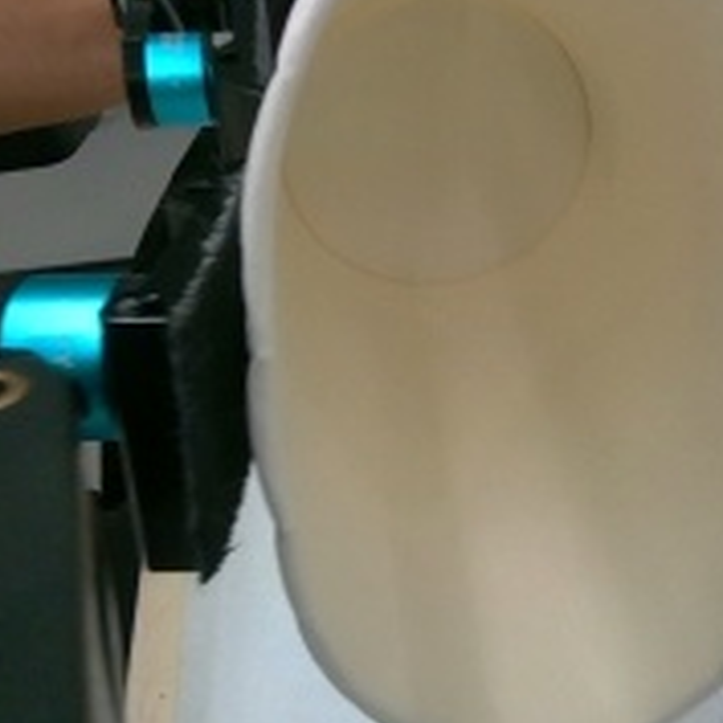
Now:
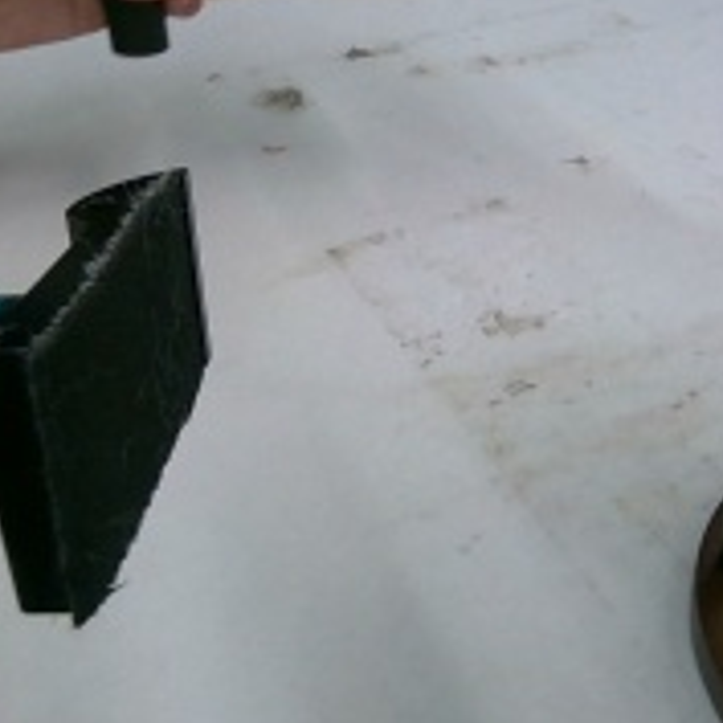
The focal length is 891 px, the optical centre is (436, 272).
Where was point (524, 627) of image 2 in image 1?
out of view
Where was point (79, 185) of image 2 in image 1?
hidden
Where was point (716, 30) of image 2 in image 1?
out of view
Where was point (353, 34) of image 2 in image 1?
hidden
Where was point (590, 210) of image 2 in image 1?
out of view
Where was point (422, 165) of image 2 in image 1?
out of view
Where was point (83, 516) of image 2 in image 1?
on the gripper
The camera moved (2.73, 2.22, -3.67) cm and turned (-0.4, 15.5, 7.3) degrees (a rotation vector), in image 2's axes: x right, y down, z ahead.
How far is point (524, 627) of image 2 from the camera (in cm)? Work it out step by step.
In image 1: out of view, so can't triangulate
Depth by eye ~ 20.1 cm
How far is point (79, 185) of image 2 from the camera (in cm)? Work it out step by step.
In image 1: hidden, so can't triangulate
Depth by eye ~ 37.9 cm
